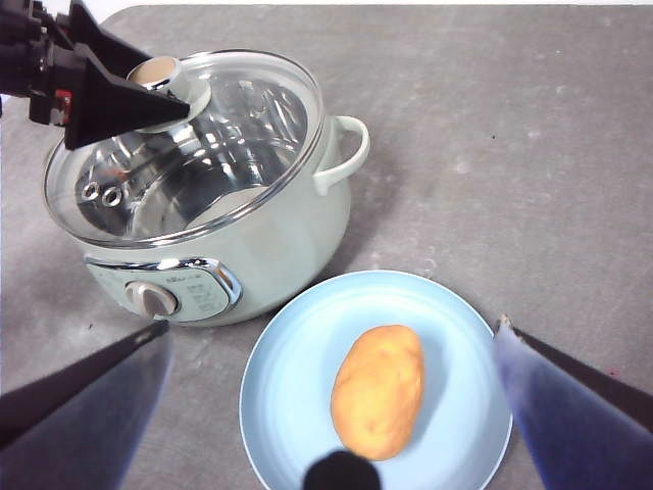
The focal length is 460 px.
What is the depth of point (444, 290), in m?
0.38
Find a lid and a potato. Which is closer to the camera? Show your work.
Lid: pixel (161, 184), depth ≈ 48.0 cm
Potato: pixel (378, 392), depth ≈ 30.3 cm
Compare the depths: 30.3 < 48.0
Closer: potato
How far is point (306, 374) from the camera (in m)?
0.38
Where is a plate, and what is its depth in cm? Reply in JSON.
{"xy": [454, 449], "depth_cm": 32.6}
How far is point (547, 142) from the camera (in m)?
0.49
